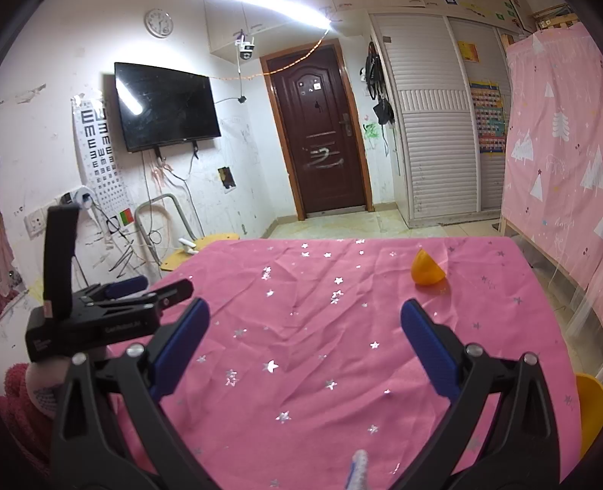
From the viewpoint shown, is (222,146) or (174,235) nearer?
(174,235)

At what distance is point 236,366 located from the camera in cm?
18.8

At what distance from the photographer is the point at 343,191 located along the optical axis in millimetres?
2618

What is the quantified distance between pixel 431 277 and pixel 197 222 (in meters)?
1.523

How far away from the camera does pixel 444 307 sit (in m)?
0.192

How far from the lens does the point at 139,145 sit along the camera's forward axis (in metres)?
0.917

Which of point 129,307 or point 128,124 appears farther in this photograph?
point 128,124

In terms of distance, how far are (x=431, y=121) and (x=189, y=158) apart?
6.209 feet

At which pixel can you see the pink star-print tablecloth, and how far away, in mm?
(319, 321), 225 mm

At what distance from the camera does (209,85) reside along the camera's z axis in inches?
57.78

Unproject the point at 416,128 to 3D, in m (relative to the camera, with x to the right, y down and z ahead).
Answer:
(0.940, -0.945, 1.578)

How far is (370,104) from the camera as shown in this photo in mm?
2056

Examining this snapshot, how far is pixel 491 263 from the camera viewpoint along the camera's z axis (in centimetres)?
22.1

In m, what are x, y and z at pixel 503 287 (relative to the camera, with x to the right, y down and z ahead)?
(0.219, 0.049, 0.180)

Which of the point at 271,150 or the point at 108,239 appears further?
the point at 271,150

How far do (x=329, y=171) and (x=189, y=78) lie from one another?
177.2 centimetres

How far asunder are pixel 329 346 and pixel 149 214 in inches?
48.23

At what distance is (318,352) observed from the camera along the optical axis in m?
0.189
